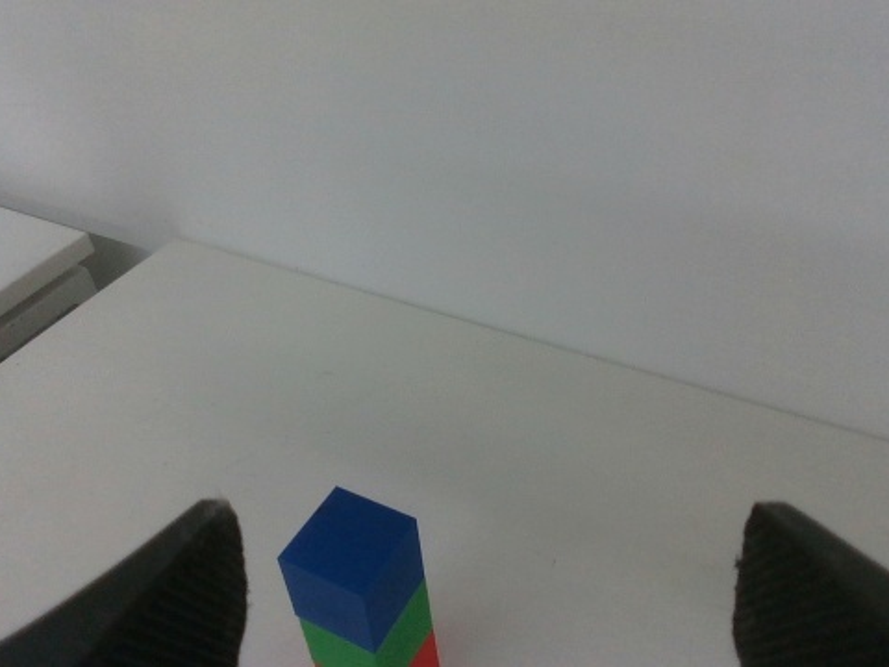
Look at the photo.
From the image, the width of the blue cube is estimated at 6.3 cm.
